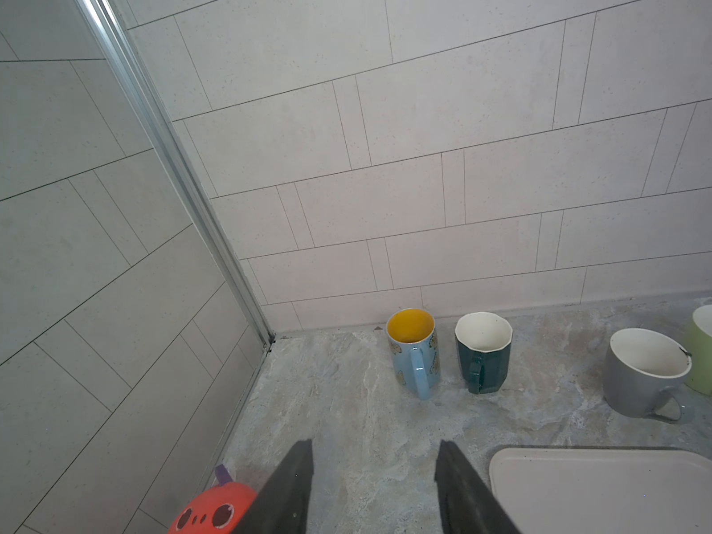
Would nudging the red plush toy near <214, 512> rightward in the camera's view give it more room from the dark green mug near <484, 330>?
no
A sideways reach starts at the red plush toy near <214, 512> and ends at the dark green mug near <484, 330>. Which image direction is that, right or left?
right
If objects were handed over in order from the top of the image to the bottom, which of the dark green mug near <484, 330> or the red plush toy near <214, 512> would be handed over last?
the red plush toy
